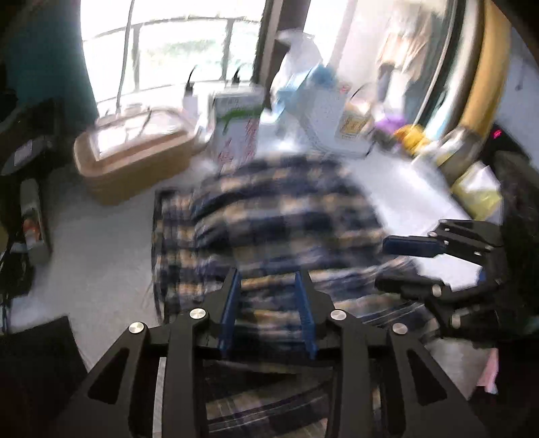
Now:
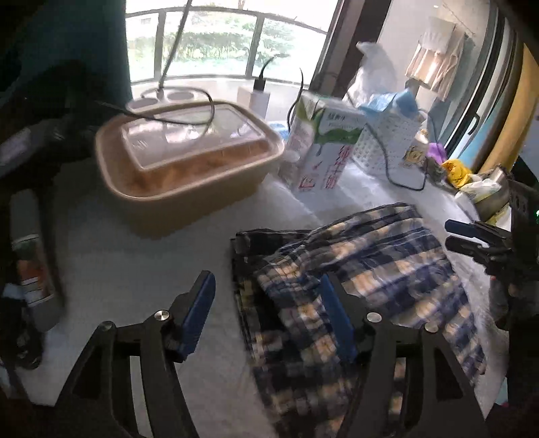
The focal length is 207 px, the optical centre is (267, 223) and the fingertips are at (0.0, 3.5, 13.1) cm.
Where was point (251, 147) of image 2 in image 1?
[172, 135]
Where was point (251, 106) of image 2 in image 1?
[184, 107]
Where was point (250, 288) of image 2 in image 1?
[159, 226]
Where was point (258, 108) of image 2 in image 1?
[189, 107]
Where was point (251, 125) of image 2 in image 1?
[176, 121]
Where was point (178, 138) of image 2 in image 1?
[123, 138]
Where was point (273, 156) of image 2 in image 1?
[185, 139]
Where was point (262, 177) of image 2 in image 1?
[185, 155]
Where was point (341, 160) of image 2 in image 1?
[251, 135]
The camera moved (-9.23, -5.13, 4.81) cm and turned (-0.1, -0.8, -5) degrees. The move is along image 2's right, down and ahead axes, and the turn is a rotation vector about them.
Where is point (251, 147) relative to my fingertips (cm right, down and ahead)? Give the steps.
Same point in image 1: (172, 135)
Lens distortion: too large to triangulate
Estimated depth ≈ 17.6 cm
Right of the camera ≈ -1.4 cm
Down from the camera ≈ -6.8 cm
Offset = (right, down, depth) − fingertips = (-1.4, -6.8, 17.6) − (0.0, 3.5, 13.1) = (-1.4, -10.3, 4.5) cm
Would the fingertips close on that exact spot? no
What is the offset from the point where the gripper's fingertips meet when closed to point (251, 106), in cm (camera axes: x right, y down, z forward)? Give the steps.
Same point in image 1: (184, 107)
Lens distortion: too large to triangulate
Estimated depth ≈ 22.6 cm
Right of the camera ≈ -1.9 cm
Down from the camera ≈ -14.5 cm
Offset = (right, down, depth) − fingertips = (-1.9, -14.5, 22.6) − (0.0, 3.5, 13.1) = (-1.9, -18.0, 9.5) cm
Would the fingertips close on that exact spot? no
